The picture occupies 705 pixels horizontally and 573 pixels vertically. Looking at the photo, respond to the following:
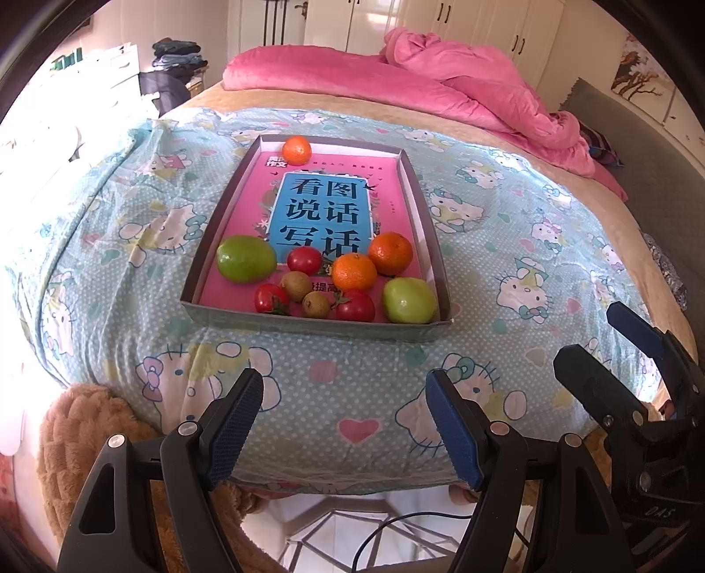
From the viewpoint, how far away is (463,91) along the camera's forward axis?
0.639m

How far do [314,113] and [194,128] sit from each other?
24.6 centimetres

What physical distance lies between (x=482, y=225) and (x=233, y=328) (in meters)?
0.347

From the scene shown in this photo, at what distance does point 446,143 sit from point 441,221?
12.35 inches

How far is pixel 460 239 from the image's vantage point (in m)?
0.319

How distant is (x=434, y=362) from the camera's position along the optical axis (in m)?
0.226

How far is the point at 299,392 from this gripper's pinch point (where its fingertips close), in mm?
84

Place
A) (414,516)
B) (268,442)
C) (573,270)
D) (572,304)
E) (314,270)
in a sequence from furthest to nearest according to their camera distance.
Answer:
(414,516) → (573,270) → (572,304) → (314,270) → (268,442)

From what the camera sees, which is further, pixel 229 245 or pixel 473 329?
pixel 473 329

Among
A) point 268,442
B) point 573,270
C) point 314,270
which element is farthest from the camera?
point 573,270

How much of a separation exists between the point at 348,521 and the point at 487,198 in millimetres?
724

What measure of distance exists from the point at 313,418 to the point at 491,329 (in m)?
0.197

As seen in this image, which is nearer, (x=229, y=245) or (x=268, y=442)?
(x=268, y=442)

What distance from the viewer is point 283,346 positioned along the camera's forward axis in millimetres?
217

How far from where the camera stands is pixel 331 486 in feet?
0.624

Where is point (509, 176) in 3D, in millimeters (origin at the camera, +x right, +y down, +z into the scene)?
(360, -280, 480)

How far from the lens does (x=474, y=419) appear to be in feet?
0.256

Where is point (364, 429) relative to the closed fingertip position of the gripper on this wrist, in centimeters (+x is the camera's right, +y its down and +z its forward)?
(1.4, 6.5, 6.5)

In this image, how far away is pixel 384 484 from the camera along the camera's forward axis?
0.196 m

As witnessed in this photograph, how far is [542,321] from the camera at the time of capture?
0.272m

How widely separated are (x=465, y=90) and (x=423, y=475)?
3.326 ft

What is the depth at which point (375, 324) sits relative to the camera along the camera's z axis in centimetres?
20.0

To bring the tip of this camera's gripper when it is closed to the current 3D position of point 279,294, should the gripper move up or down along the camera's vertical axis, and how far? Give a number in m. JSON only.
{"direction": "up", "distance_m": 0.040}

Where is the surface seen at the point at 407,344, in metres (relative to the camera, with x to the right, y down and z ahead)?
(0.053, 0.038, 0.235)

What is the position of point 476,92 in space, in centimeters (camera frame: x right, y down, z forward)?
(41.3, -67.1, 60.4)

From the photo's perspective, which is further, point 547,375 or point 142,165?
point 142,165

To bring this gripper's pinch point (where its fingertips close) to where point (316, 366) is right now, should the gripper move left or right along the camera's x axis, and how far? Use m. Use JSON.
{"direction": "left", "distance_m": 0.024}
